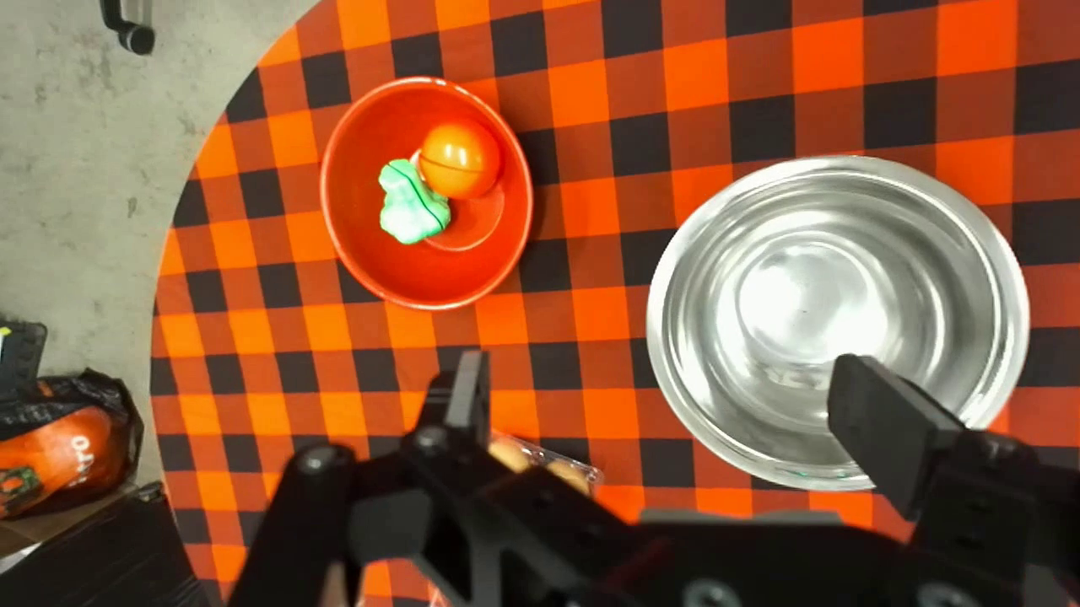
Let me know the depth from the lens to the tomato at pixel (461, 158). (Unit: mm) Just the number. 431
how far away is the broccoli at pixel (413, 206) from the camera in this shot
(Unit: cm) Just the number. 44.5
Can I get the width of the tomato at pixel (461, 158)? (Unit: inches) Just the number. 2.4
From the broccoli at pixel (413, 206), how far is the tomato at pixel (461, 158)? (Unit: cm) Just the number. 5.0
